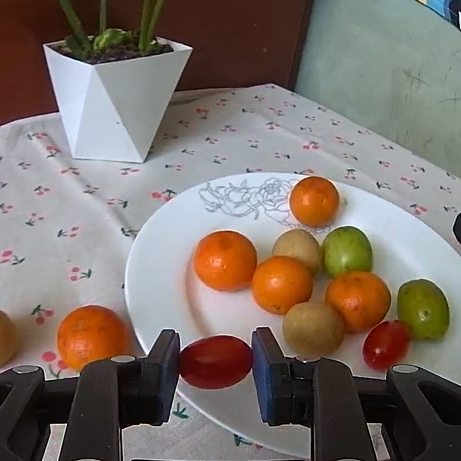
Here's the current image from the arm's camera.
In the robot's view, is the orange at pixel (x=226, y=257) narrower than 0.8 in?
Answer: no
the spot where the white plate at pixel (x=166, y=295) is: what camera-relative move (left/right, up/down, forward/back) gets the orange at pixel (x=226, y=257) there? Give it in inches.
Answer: left: 1.1 in / down: 0.7 in / back: 0.1 in
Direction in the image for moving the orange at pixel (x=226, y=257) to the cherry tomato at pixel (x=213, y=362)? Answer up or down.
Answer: down
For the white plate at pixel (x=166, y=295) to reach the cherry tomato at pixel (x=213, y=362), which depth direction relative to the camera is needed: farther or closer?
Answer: closer
